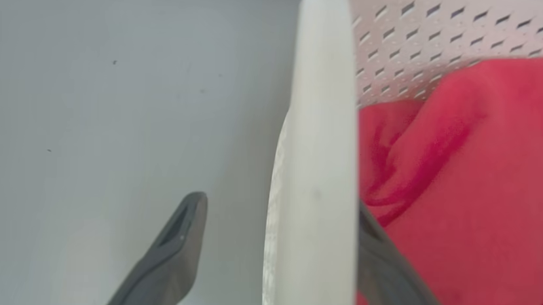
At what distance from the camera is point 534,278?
0.119 m

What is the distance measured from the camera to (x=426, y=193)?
137 mm

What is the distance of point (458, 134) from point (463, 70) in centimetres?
3.3

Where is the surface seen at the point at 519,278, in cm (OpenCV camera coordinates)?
(9.6, 4.9, 11.9)

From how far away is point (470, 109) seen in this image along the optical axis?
14.2 centimetres

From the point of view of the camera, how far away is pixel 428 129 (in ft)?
0.474

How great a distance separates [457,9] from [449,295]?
11.6cm

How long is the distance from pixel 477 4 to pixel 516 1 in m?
0.016

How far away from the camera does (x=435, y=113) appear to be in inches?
5.72

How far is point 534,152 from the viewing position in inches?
5.29

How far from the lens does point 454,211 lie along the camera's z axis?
0.428 ft

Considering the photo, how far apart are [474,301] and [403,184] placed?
0.052 m

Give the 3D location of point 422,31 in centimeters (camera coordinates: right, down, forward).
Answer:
(6.6, -5.3, 13.7)

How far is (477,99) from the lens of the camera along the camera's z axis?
5.62 inches

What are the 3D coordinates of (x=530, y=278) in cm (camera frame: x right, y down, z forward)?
(10.1, 4.9, 11.9)

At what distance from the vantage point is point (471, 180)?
0.434 ft
